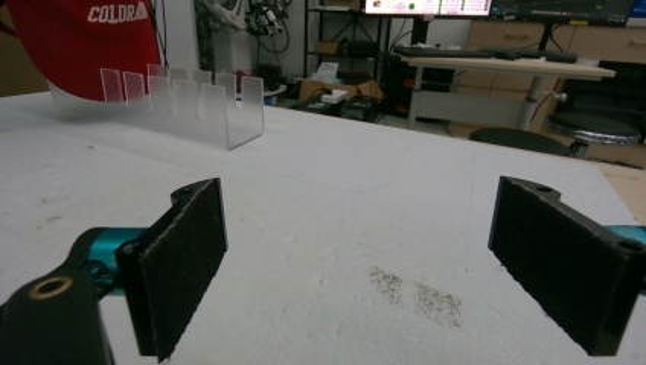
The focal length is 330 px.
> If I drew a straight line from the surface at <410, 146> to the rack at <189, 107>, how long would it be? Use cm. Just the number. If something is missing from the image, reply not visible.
25.0
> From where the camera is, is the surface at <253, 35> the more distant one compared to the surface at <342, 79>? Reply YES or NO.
YES
